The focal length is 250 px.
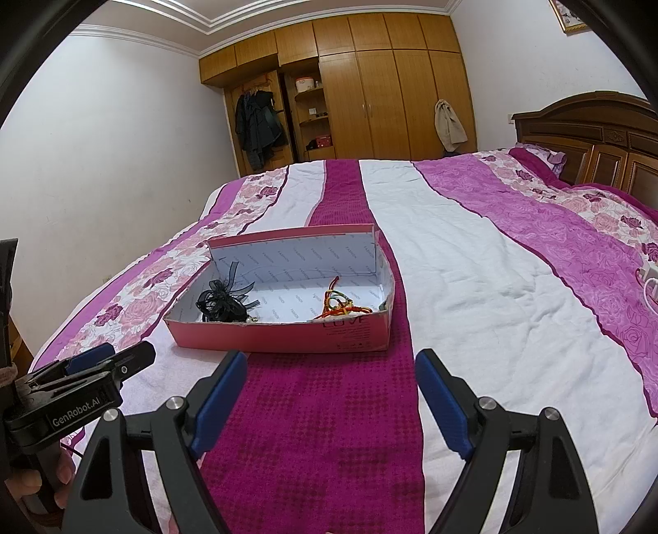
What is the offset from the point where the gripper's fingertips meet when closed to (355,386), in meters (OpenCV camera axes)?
(0.022, 0.053, 0.081)

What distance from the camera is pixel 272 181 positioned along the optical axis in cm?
119.1

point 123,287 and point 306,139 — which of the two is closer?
point 123,287

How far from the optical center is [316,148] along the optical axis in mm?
2556

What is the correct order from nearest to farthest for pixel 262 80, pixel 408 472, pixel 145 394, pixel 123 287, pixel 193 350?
pixel 408 472
pixel 145 394
pixel 193 350
pixel 123 287
pixel 262 80

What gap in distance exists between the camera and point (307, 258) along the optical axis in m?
0.380

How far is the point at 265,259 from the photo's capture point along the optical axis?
38.8 centimetres

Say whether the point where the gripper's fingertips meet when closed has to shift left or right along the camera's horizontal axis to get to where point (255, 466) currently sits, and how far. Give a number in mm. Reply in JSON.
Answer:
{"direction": "left", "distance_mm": 58}

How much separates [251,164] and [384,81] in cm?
188.0

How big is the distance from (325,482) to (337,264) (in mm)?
297

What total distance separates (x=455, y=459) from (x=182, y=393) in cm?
26.1

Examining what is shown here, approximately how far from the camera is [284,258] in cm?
38.4

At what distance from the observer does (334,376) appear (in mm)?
226

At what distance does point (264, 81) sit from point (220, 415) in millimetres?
3439

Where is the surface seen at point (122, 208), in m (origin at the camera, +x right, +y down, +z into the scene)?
(-1.501, -0.562, 1.308)

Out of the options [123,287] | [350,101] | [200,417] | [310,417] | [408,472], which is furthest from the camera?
[350,101]

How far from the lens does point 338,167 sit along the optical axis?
3.889 ft

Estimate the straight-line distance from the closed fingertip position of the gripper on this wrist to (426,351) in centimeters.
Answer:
4.9

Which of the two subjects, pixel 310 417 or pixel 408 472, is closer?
pixel 408 472

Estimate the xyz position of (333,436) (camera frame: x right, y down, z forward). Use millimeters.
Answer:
(3, 117, 171)

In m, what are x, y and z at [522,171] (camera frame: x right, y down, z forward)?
(1.028, -0.609, 0.946)

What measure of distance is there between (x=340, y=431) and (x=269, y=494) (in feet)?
0.250

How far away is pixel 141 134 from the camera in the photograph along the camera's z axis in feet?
4.448

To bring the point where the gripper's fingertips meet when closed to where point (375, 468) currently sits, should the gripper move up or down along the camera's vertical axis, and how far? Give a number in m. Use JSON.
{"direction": "down", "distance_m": 0.093}

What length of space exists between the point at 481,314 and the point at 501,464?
249 millimetres

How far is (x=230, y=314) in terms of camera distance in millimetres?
302

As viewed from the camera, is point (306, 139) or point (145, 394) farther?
point (306, 139)
